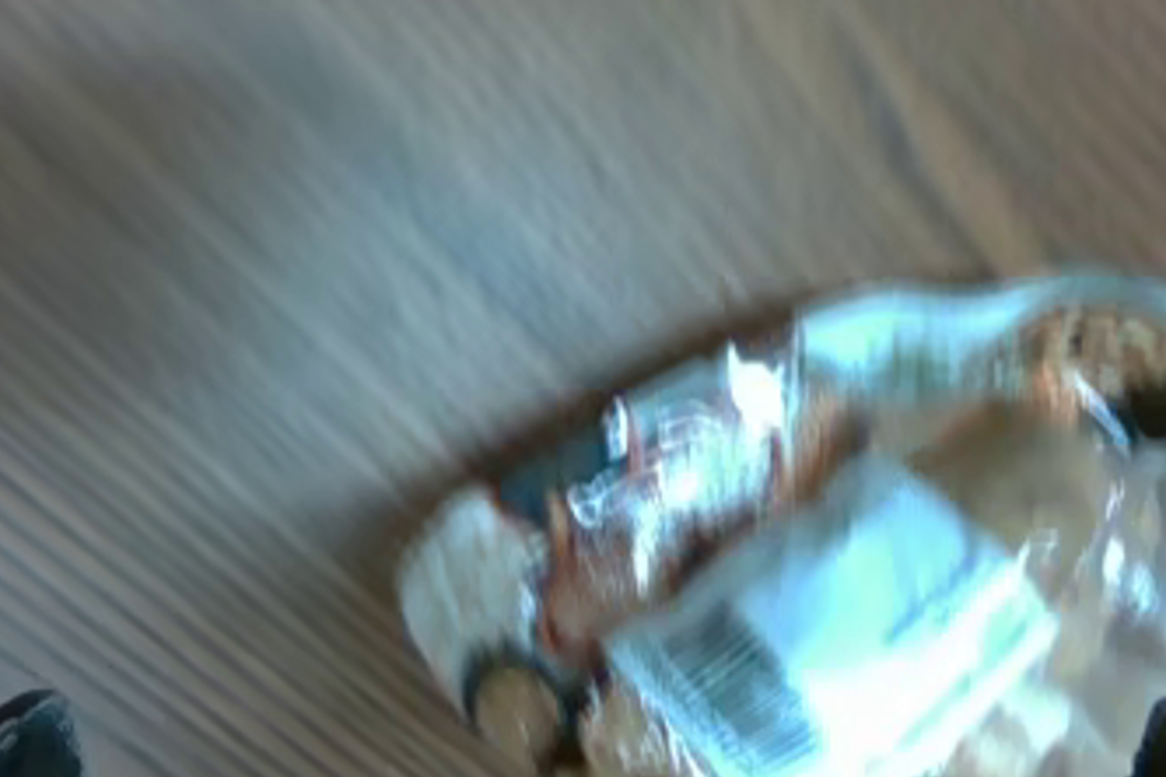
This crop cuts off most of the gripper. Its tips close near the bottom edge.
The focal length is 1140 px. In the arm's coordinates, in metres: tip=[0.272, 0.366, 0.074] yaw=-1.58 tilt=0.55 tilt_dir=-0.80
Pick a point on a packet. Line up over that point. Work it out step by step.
Packet: pixel (810, 614)
Spot straight below the gripper: (382, 547)
Offset right in the picture ≈ 0.049 m
Offset up in the picture ≈ -0.006 m
Picture right, in the arm's axes = (cos(yaw), sin(yaw)) = (cos(-1.58), sin(-1.58)) = (-0.009, -1.000)
Picture up, in the arm's axes = (-sin(yaw), cos(yaw)) = (1.000, -0.009)
Move = offset right · picture right + offset up · picture up = 0.049 · (-0.009, -1.000) + (-0.006) · (1.000, -0.009) = (-0.006, -0.049) m
New position = tip + move = (0.272, 0.366) + (-0.006, -0.049) = (0.266, 0.317) m
Distance to move = √((-0.006)² + (-0.049)²) = 0.049 m
Lined up before the move (within 0.02 m)? 0.049 ≥ 0.02, so no
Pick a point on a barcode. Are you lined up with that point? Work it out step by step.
Barcode: pixel (726, 666)
Spot straight below the gripper: (382, 547)
Offset right in the picture ≈ 0.039 m
Offset up in the picture ≈ -0.013 m
Picture right, in the arm's axes = (cos(yaw), sin(yaw)) = (cos(-1.58), sin(-1.58)) = (-0.009, -1.000)
Picture up, in the arm's axes = (-sin(yaw), cos(yaw)) = (1.000, -0.009)
Move = offset right · picture right + offset up · picture up = 0.039 · (-0.009, -1.000) + (-0.013) · (1.000, -0.009) = (-0.013, -0.039) m
New position = tip + move = (0.272, 0.366) + (-0.013, -0.039) = (0.259, 0.327) m
Distance to move = √((-0.013)² + (-0.039)²) = 0.041 m
Lined up (within 0.02 m)? 0.041 ≥ 0.02, so no
